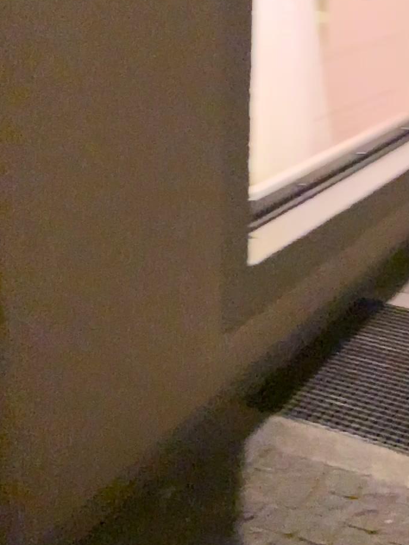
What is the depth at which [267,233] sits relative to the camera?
9.80ft

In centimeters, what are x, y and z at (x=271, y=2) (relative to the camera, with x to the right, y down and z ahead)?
(32, -129, 450)

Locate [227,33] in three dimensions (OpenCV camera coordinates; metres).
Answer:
(0.06, -0.61, 2.43)

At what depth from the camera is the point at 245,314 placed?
9.47 feet

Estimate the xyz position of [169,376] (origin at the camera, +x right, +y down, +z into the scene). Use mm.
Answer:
(-92, 274, 2497)

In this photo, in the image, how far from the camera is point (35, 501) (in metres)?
2.07

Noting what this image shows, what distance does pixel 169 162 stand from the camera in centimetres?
230

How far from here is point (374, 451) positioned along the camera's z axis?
2.50m

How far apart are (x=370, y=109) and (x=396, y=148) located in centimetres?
23

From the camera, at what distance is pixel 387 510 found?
2.25 m

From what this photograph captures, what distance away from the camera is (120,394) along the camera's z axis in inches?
90.0

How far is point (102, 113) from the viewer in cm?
201

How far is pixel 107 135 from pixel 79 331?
0.43 meters

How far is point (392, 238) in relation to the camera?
12.7 ft
